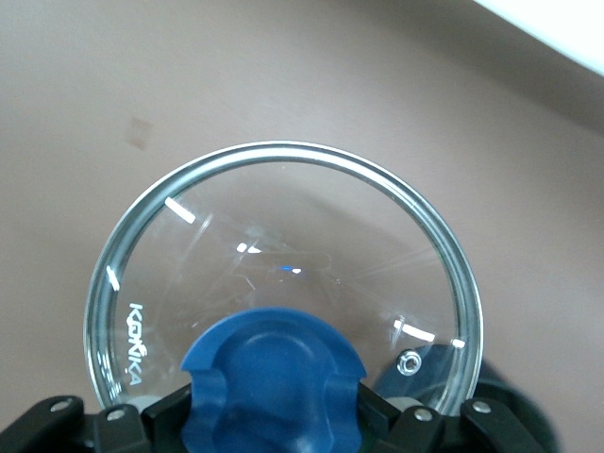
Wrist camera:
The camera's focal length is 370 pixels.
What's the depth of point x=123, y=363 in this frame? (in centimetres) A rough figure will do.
17
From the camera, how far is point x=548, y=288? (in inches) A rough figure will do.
16
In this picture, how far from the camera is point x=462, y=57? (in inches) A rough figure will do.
14
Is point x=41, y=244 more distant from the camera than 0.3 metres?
yes
